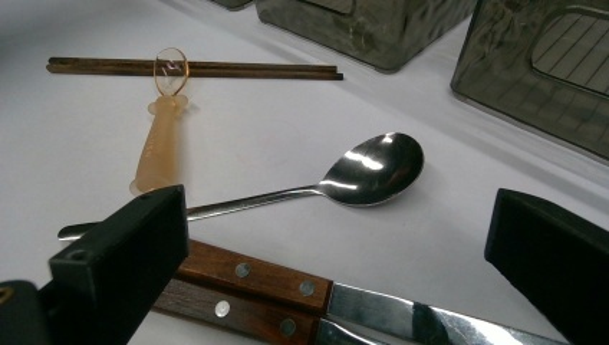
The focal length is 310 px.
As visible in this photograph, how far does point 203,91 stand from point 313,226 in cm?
13.8

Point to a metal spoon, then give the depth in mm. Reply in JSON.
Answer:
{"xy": [374, 168], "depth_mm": 145}

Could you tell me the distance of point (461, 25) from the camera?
0.243 metres

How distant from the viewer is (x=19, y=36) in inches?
12.55

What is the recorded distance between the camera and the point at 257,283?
12.2 cm

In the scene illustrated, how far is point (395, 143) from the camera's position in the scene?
0.145m

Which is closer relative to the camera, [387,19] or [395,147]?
[395,147]

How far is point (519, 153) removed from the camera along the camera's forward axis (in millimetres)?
162

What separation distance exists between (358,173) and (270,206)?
0.046 meters

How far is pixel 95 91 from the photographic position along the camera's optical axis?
0.792ft

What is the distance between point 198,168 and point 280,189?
0.052 m

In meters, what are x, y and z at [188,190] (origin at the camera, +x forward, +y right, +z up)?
(0.169, -0.063, -0.010)

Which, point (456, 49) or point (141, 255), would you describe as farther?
point (456, 49)

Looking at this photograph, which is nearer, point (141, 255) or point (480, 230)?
point (141, 255)

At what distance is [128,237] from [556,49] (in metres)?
0.183

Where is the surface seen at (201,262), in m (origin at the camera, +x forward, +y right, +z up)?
(0.129, -0.043, -0.037)

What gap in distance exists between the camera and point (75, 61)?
0.262 metres

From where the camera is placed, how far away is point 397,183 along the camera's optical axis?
14.1 cm
